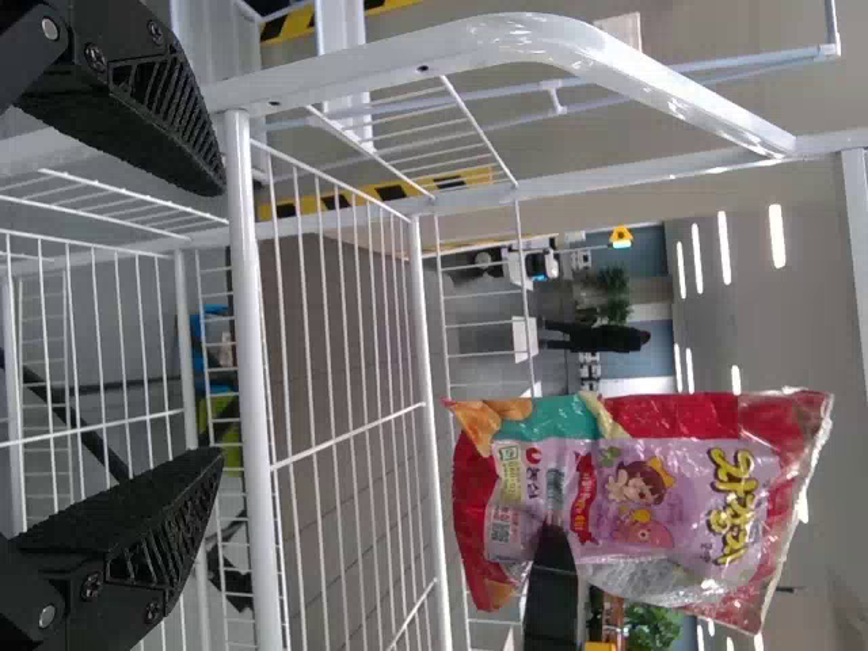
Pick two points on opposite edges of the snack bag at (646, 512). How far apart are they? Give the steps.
Actual size ~ 20.1 cm
Edge pixels: (455, 515), (794, 511)
Size in pixels = sqrt((794 - 455)**2 + (515 - 511)**2) = 339 px
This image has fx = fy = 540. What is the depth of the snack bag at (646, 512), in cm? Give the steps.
Distance from the camera = focal length * actual size / size in pixels = 540 * 20.1 / 339 = 32.0 cm
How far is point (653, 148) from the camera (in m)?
1.373
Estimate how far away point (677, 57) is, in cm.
134.9
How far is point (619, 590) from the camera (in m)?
0.336
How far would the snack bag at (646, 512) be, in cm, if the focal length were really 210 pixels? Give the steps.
Distance from the camera = focal length * actual size / size in pixels = 210 * 20.1 / 339 = 12.5 cm
